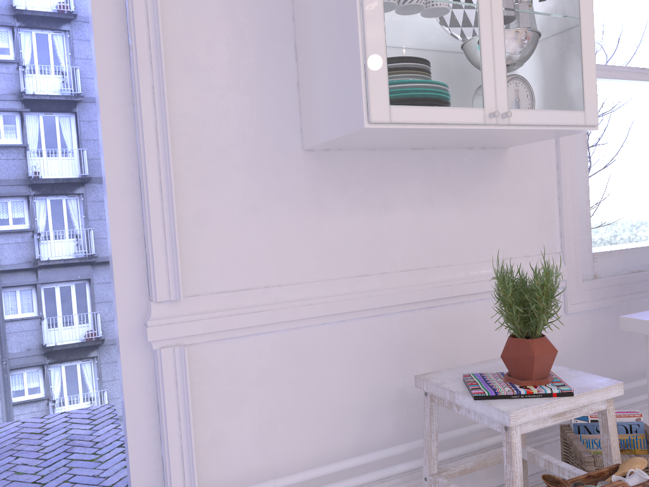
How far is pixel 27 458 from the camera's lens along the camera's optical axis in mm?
2621

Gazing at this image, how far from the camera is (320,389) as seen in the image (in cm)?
176

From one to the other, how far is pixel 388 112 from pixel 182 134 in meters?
0.58

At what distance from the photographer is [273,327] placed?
168 centimetres

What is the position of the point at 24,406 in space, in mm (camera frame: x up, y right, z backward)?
(-1269, -2333, -4369)

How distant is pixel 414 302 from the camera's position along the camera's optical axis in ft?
6.18

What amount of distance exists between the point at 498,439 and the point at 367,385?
21.5 inches

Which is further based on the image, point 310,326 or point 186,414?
point 310,326

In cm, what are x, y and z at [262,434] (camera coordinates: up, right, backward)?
(-57, -19, -168)

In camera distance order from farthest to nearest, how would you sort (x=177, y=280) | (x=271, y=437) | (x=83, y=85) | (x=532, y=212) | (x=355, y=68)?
(x=83, y=85), (x=532, y=212), (x=271, y=437), (x=177, y=280), (x=355, y=68)

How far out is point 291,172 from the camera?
1.71 metres

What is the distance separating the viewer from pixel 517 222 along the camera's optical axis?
2097 mm

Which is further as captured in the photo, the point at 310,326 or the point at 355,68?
the point at 310,326

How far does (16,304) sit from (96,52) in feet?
11.4

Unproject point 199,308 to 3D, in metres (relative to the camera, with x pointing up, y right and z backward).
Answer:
(-0.18, -0.35, -1.59)

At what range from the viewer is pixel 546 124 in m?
1.62

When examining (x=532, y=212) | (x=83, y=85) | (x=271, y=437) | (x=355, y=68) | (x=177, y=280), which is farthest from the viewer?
(x=83, y=85)

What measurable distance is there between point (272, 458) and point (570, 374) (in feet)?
2.96

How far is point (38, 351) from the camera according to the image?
4.41m

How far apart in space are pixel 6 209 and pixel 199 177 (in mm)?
3423

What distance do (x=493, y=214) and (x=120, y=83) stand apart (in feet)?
4.34

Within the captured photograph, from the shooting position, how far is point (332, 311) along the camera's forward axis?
1747 millimetres

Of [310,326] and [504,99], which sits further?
[310,326]
